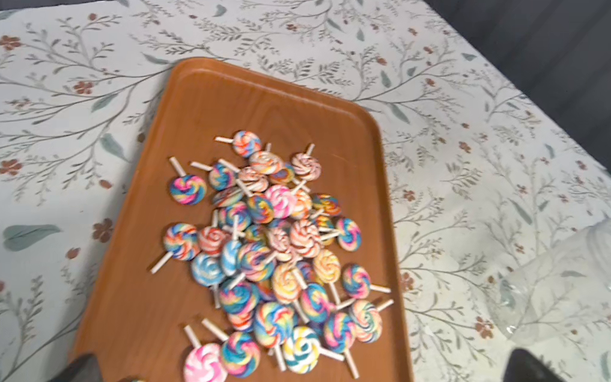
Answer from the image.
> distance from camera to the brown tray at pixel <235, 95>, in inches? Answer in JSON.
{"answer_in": 15.5}
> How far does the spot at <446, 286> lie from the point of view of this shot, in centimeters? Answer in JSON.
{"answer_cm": 37.4}
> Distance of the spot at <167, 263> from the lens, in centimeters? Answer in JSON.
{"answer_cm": 29.0}
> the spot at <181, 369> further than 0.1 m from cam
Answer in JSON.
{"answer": true}
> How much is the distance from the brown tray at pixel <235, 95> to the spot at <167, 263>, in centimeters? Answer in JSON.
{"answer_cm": 17.3}
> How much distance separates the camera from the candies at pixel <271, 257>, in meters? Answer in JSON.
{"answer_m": 0.298}
